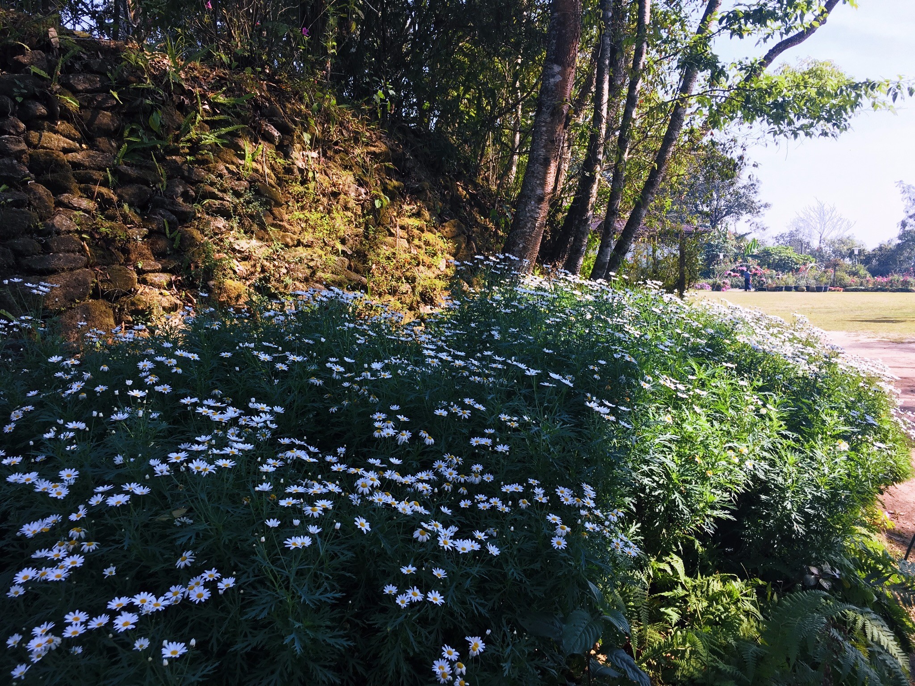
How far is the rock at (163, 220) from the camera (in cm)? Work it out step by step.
Endpoints: (143, 223), (178, 223)
Actual size ≈ 33.1 cm
Size in the image = 178 - 143 = 35 px
Focal length ≈ 520 px
Depth = focal length × actual size / size in the image = 520 × 33.1 / 35 = 491.8 cm
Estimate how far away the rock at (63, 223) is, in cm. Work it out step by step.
Endpoints: (43, 231), (78, 226)
Actual size ≈ 29.1 cm
Size in the image = √((78 - 43)² + (231 - 226)²) = 35 px
Depth = focal length × actual size / size in the image = 520 × 29.1 / 35 = 432.3 cm
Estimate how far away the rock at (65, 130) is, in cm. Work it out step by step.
Endpoints: (54, 124), (81, 137)
Actual size ≈ 26.1 cm
Size in the image = √((81 - 54)² + (137 - 124)²) = 30 px
Depth = focal length × actual size / size in the image = 520 × 26.1 / 30 = 452.4 cm
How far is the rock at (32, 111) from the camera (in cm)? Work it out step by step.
Endpoints: (16, 113), (47, 109)
Actual size ≈ 26.6 cm
Size in the image = √((47 - 16)² + (113 - 109)²) = 31 px
Depth = focal length × actual size / size in the image = 520 × 26.6 / 31 = 446.2 cm
